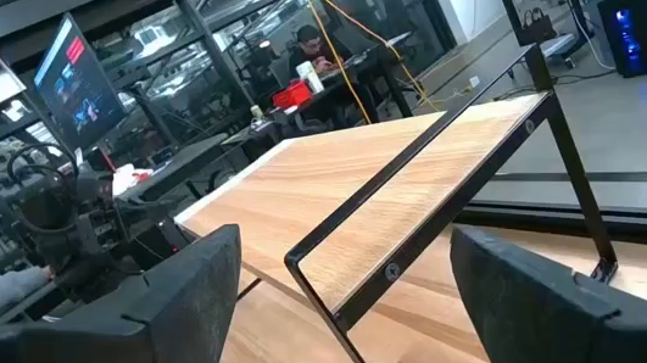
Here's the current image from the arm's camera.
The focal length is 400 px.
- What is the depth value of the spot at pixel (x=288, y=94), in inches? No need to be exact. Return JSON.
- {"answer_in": 102}
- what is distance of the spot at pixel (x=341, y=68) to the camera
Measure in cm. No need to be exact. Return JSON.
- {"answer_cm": 280}
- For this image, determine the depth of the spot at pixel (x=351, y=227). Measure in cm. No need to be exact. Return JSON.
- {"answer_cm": 24}
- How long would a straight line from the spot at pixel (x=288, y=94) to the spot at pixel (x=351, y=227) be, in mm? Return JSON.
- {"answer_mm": 2455}
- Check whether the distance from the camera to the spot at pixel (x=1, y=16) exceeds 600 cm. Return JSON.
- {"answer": false}
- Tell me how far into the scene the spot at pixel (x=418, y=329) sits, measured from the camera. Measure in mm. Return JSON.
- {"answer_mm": 344}
